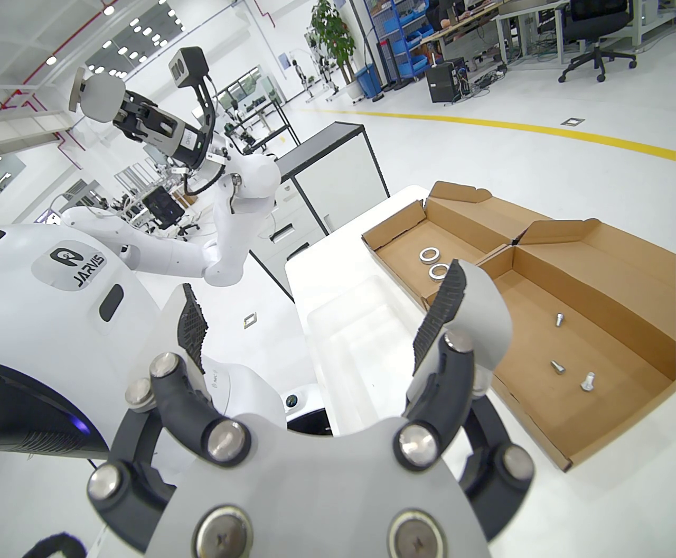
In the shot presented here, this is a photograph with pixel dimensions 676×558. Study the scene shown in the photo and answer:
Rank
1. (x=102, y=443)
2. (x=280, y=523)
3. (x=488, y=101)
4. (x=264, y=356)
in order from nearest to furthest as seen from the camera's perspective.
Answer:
(x=280, y=523) < (x=102, y=443) < (x=264, y=356) < (x=488, y=101)

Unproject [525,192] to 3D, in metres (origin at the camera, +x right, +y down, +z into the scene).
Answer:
(1.341, -0.517, 1.631)

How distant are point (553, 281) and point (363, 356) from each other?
1.320 ft

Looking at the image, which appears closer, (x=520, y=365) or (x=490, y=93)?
(x=520, y=365)

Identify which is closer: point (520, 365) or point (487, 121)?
point (520, 365)

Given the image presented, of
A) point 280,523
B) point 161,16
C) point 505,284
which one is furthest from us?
point 161,16

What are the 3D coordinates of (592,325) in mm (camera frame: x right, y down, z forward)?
(450, 95, 391)

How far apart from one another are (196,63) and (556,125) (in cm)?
277.4

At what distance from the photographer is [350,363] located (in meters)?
0.570

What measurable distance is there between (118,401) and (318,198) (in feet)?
3.304

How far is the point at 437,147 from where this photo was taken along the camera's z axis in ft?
8.586

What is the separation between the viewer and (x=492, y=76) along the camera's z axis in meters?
3.101

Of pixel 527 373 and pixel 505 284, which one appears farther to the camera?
pixel 505 284

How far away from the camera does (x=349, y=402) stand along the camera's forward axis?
51.1cm

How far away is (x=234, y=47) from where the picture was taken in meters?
4.907

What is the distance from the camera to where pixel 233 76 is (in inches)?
202.37

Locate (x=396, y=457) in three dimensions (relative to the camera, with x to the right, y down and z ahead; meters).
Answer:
(0.015, 0.041, 0.054)

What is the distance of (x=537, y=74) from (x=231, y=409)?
14.005 feet

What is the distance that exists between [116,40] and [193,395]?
7550mm

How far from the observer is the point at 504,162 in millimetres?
1950

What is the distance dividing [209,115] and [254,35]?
6.403m

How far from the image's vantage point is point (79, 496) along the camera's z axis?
160.2 cm

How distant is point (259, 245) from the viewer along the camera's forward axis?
47.75 inches
